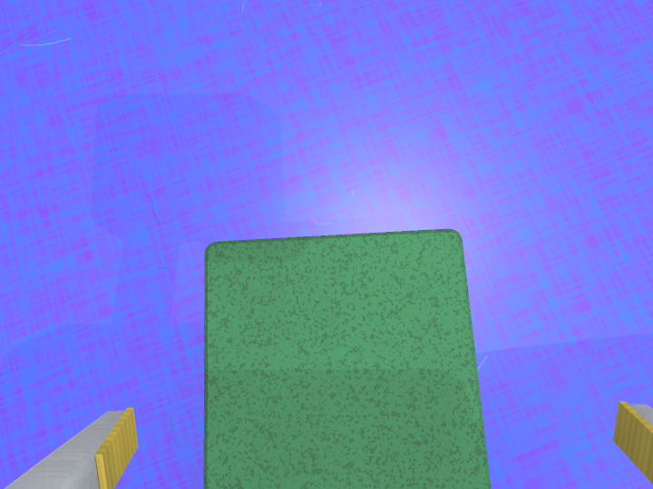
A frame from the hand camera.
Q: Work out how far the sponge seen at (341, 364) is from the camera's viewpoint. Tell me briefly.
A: The z-distance from the camera to the sponge seen at (341, 364) is 10.1cm.
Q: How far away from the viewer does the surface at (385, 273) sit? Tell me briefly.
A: The estimated depth of the surface at (385, 273) from the camera is 10.5cm.
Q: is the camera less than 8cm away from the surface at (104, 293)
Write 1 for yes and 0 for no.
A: 0
